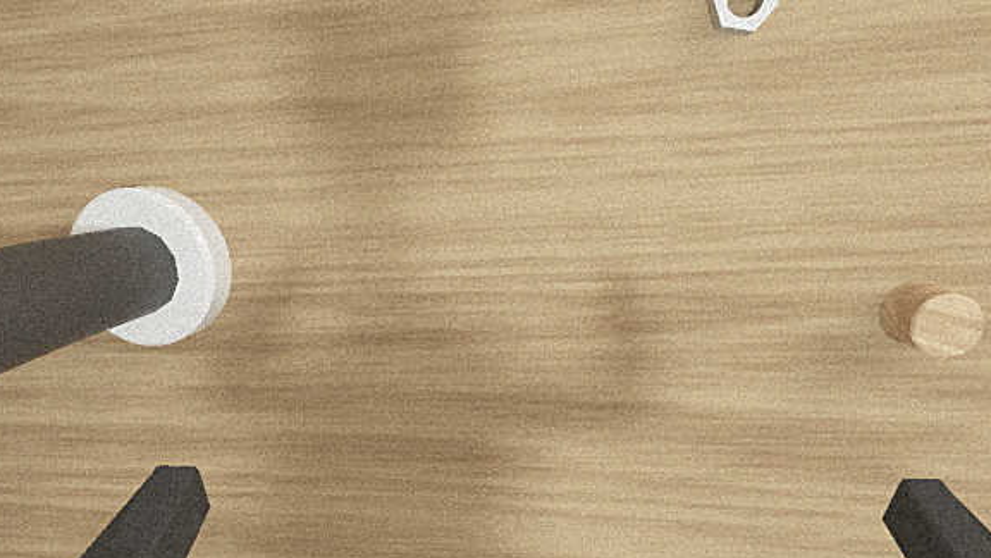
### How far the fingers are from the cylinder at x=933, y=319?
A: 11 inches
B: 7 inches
A: 11 inches

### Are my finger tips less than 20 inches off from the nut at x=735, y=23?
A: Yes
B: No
A: Yes

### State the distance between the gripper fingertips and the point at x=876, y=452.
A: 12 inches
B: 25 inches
A: 12 inches

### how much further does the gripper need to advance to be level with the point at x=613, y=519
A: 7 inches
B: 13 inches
A: 7 inches

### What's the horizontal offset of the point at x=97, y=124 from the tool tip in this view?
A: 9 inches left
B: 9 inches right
A: 9 inches left

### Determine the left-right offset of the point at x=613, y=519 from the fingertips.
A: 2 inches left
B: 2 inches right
B: 2 inches right

